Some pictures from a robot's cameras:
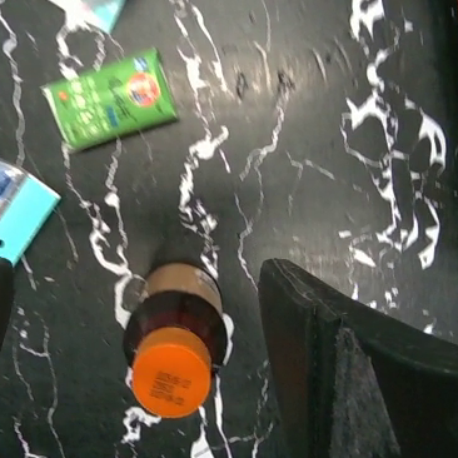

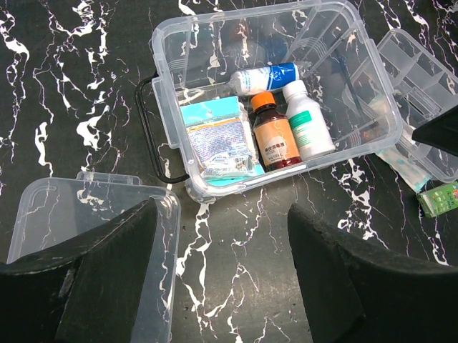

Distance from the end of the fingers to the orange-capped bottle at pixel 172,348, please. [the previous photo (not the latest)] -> approx. 4.0 cm
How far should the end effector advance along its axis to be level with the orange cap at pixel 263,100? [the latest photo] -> approx. 21.0 cm
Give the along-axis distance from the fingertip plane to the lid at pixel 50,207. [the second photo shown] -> approx. 8.8 cm
